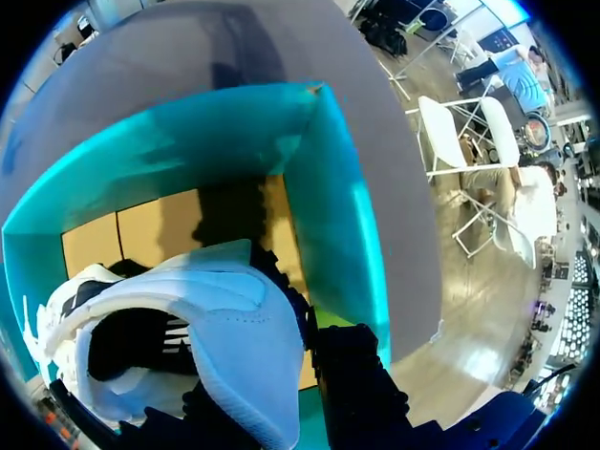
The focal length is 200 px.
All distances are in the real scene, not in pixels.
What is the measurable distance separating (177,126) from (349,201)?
100 mm

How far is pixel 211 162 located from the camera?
0.15 meters

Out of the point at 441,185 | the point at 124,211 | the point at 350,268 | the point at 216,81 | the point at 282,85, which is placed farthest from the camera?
the point at 441,185

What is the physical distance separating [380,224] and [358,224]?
0.595ft

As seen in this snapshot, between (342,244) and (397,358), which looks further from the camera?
(397,358)

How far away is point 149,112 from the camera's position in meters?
0.07

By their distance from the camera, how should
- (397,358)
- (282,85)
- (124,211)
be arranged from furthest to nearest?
(397,358) > (124,211) > (282,85)

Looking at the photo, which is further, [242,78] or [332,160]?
[242,78]

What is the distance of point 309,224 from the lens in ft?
0.55

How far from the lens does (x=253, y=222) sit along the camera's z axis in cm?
21.1

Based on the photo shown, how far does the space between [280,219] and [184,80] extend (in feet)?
0.81

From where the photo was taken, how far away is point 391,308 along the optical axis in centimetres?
25.3

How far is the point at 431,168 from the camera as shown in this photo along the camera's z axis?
1266 mm

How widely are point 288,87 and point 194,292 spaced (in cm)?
10.4

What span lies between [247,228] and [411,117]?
1.66 meters

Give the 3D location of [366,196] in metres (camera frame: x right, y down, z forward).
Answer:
(0.031, -0.013, 0.091)

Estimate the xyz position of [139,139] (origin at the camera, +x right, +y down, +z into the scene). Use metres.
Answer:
(-0.091, -0.049, 0.081)

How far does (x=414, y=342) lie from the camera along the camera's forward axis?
0.26m

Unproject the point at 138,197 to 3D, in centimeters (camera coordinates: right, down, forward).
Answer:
(-16.9, -3.0, 16.0)

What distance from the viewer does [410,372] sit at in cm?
121.4

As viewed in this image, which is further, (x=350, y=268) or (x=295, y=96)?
(x=350, y=268)

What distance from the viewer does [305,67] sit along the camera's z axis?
0.24m

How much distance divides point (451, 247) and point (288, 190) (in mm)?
1681
